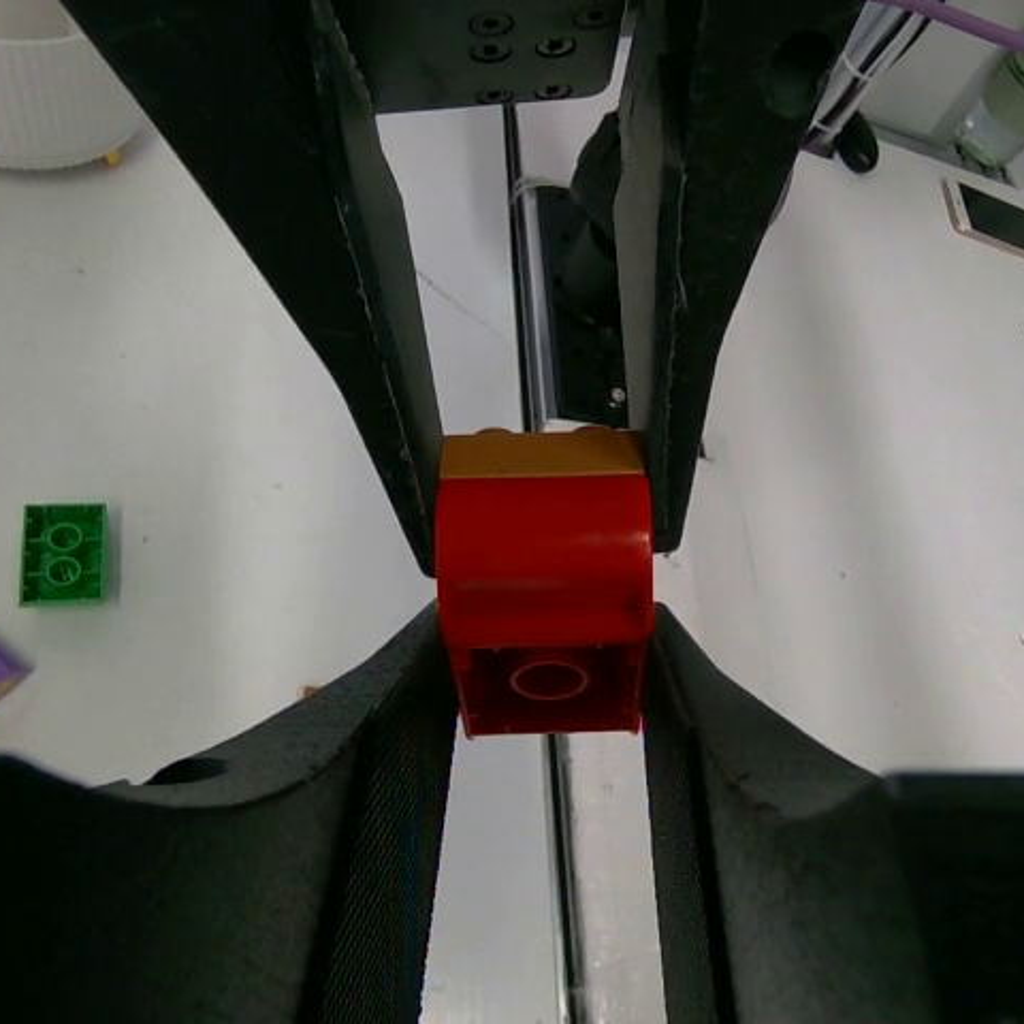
1. Grasp planning: width of the red brick?
3.1 cm wide.
2. Not the pixel distance, the real one: how far is the red brick at pixel [545, 566] from the white cup at pixel [1, 97]?
Somewhere around 44.5 cm.
3. Which is nearer to the camera, would you say: the white cup or the red brick?
The red brick, I think.
